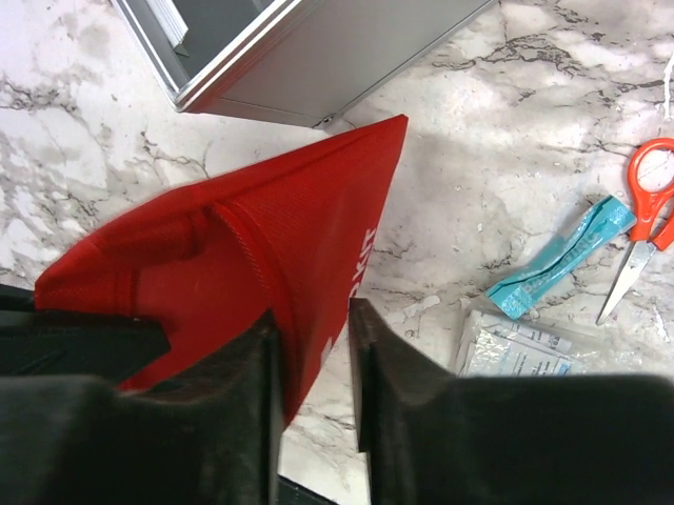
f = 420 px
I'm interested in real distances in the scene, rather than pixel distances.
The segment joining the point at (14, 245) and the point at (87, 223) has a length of 9.7 centimeters.
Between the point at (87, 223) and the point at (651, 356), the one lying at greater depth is the point at (87, 223).
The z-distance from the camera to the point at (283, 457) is 30.2 centimeters.
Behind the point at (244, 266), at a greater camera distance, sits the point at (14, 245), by 21.2 centimeters.
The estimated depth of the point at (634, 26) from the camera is 17.7 centimeters.
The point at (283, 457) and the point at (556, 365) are 20.1 centimeters apart.
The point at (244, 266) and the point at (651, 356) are 20.2 centimeters apart.
